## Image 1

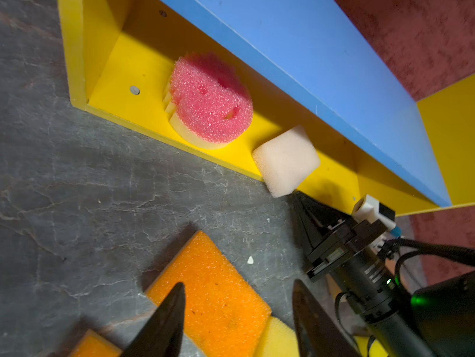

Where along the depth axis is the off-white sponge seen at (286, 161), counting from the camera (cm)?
28 cm
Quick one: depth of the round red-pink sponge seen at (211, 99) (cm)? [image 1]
22 cm
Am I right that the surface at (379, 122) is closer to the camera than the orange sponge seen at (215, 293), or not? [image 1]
Nope
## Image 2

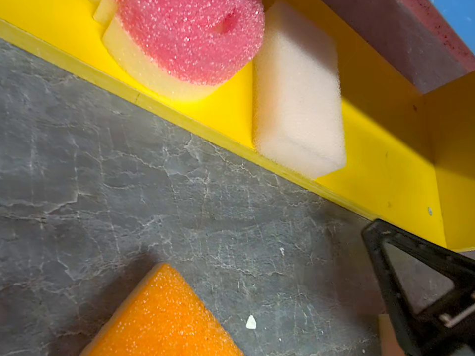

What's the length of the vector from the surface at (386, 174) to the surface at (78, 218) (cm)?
31 cm
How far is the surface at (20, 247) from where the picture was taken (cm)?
14 cm
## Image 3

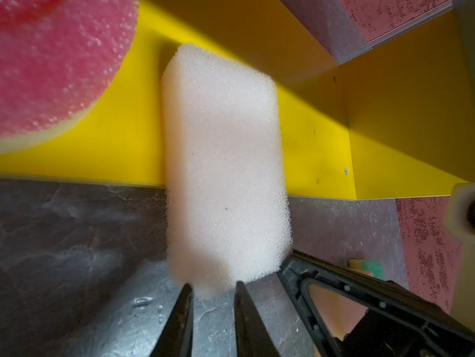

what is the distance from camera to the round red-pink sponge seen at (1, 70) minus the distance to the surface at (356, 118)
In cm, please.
-28 cm
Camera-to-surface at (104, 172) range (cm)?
9 cm
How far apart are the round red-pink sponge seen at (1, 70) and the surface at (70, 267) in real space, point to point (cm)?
8 cm
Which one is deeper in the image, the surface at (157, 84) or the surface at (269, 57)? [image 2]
The surface at (269, 57)
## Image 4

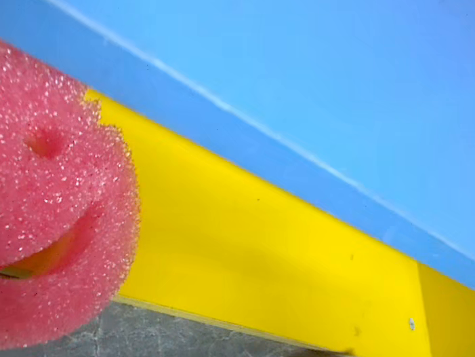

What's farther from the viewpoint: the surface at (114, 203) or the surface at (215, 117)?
The surface at (114, 203)
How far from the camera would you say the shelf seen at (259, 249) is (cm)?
30 cm
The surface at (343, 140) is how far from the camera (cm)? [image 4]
11 cm
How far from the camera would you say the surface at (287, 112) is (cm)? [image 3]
21 cm
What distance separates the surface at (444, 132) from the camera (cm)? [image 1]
35 cm
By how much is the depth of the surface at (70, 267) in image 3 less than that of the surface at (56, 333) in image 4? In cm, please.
5 cm
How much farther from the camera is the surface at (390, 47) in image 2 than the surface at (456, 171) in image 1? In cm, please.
20 cm
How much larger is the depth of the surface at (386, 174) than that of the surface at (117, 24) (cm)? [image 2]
20 cm
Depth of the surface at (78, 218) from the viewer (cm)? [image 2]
16 cm
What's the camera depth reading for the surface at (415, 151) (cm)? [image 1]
28 cm
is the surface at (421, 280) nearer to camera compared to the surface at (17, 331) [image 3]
Nope
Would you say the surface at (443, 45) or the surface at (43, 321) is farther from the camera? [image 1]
The surface at (443, 45)
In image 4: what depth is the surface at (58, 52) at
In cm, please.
7 cm
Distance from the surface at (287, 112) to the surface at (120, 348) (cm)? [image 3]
21 cm
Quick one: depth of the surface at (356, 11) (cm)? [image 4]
14 cm
